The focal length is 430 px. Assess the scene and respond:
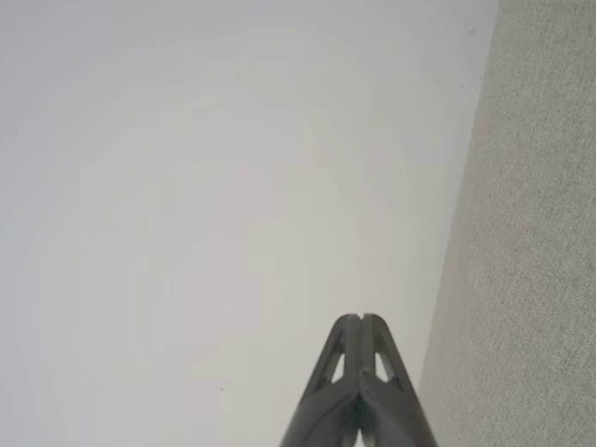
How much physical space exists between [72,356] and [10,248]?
154 mm

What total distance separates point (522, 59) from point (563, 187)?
10.4 cm

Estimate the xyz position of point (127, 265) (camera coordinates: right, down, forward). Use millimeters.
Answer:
(-204, 53, 543)

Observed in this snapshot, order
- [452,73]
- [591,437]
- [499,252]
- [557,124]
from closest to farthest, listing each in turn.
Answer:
[591,437] < [557,124] < [499,252] < [452,73]

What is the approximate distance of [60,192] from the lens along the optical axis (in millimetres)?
521

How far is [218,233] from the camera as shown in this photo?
53.4 cm

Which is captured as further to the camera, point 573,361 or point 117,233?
point 117,233

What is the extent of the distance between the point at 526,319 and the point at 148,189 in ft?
1.413

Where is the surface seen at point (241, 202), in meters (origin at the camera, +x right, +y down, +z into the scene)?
(-0.065, -0.023, 0.524)

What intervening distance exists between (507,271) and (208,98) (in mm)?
369

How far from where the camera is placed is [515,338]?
0.228 metres

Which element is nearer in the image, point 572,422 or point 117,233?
point 572,422

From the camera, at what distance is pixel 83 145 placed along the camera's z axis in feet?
1.661

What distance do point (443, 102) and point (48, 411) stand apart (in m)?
0.658

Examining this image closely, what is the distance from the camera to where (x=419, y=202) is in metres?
0.529

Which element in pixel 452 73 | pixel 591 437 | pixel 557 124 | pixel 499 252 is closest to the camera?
pixel 591 437

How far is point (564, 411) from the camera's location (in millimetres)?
174

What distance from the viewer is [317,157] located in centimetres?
51.1

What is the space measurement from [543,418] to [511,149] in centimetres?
16.3

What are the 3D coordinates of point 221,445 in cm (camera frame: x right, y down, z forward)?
(-11.9, 34.1, 63.2)

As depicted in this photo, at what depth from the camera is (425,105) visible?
1.625ft

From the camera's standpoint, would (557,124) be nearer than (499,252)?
Yes

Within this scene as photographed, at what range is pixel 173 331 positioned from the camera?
0.571 meters
